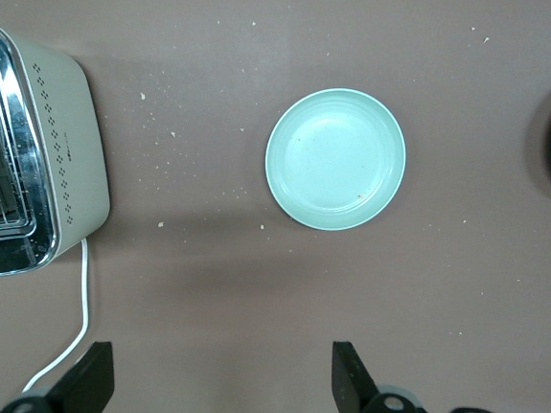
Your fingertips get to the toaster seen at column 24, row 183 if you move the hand 20.5 cm to the left, 7.0 cm up and 19.8 cm forward.
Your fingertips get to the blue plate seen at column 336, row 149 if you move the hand 13.8 cm to the right, 11.4 cm up and 37.9 cm forward.
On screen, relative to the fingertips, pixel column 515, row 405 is lower.
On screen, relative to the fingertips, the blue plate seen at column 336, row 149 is higher.
